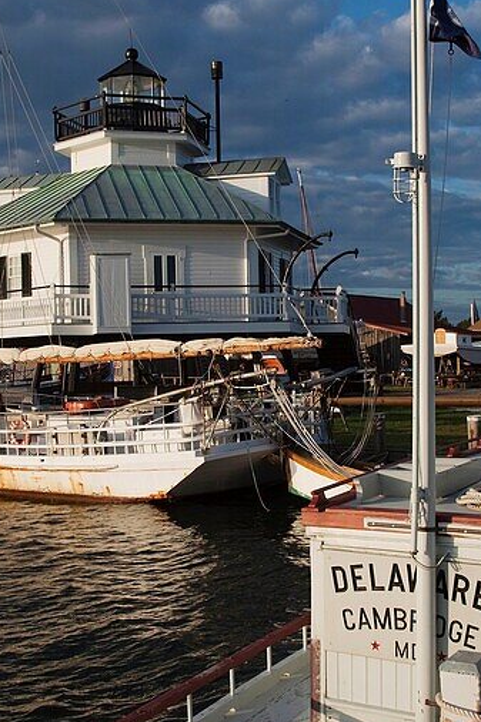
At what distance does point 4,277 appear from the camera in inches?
1691

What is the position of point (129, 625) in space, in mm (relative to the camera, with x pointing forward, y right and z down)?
(17881, -2056, 4891)

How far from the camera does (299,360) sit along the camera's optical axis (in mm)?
45611

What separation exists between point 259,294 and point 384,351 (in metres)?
34.5

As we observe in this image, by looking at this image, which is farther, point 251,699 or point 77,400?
point 77,400

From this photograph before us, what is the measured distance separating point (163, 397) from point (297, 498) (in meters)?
5.15

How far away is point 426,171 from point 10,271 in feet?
121

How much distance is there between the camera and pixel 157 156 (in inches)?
1806

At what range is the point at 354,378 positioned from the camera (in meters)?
58.5

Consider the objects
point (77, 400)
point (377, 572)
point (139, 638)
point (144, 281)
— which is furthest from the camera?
point (144, 281)

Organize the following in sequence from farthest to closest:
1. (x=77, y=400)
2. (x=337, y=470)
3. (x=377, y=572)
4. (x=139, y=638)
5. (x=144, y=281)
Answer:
(x=144, y=281) > (x=77, y=400) > (x=337, y=470) > (x=139, y=638) > (x=377, y=572)

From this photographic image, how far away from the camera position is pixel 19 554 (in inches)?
948

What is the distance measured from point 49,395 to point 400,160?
34008 mm

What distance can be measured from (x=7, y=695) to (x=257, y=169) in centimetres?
3471

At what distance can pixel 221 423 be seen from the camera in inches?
1151

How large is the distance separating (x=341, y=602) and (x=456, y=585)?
1090 mm

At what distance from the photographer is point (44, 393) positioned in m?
41.5

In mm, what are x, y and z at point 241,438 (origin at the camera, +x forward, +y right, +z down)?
(29586, 44, 2373)

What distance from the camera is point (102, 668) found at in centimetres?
1562

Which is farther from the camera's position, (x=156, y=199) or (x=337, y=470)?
(x=156, y=199)

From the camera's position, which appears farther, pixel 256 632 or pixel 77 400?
pixel 77 400

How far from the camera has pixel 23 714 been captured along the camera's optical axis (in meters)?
13.7

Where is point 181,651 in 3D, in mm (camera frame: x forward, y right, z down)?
(16418, -993, 4931)
